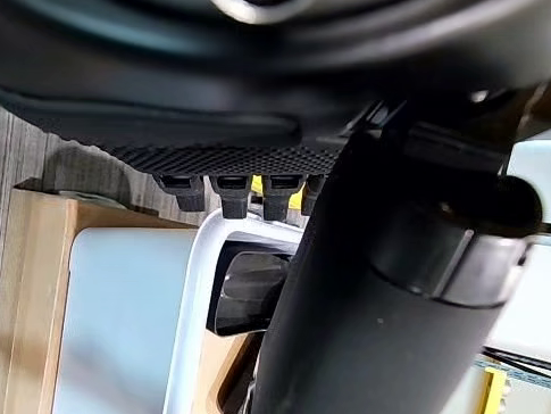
Is pixel (113, 332) farther from the camera than pixel (316, 215), or is it the other way around?
pixel (113, 332)

Can you tell me whether pixel (173, 115) or pixel (52, 338) is closer to the camera?
pixel (173, 115)

Measure how far pixel (417, 410) and pixel (316, 215) are from each other. (in millimetres) Roughly is fine.
39 mm

Can you tell how far pixel (407, 259) is from the camera in millimetres? Roughly is fine.
51 mm

